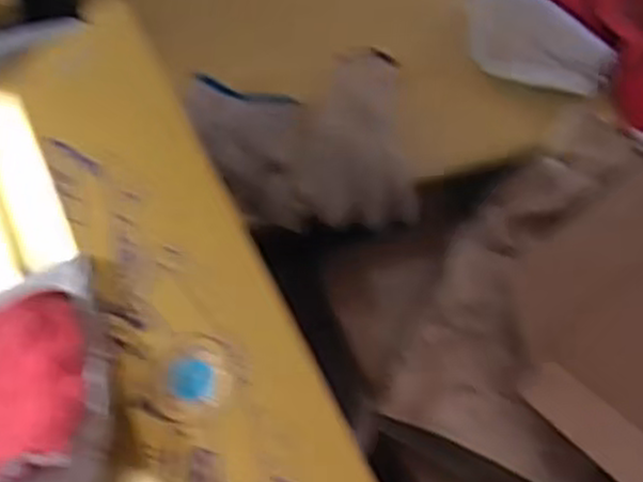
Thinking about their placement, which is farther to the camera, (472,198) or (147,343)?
(472,198)

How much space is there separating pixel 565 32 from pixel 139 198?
0.46 metres

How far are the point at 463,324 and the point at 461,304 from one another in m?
0.02

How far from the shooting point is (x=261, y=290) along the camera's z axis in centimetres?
48.1

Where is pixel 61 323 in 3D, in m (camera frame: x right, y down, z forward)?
(-0.148, 0.047, 0.460)

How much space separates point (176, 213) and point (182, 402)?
0.398ft

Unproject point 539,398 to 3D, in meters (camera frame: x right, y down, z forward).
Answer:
(0.178, 0.128, 0.676)

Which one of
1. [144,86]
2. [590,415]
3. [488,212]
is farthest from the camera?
[488,212]

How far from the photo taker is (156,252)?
19.64 inches

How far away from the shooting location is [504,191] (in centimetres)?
79.5

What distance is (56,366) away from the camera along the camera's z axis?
0.45 m

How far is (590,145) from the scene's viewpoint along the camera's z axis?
766 millimetres

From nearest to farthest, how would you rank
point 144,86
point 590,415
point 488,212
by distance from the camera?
point 144,86 < point 590,415 < point 488,212

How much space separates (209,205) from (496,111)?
15.77 inches

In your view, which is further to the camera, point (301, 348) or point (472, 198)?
point (472, 198)

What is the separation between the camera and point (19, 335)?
18.40 inches

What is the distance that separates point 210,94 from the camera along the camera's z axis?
0.76 m

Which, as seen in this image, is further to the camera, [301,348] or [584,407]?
[584,407]

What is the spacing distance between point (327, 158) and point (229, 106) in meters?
0.10

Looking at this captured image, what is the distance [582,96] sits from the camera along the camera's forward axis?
2.563ft

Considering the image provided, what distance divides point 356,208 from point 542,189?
184mm

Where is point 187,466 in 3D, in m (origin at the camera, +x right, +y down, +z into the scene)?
(-0.072, 0.121, 0.438)

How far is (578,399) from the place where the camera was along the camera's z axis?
2.237 feet
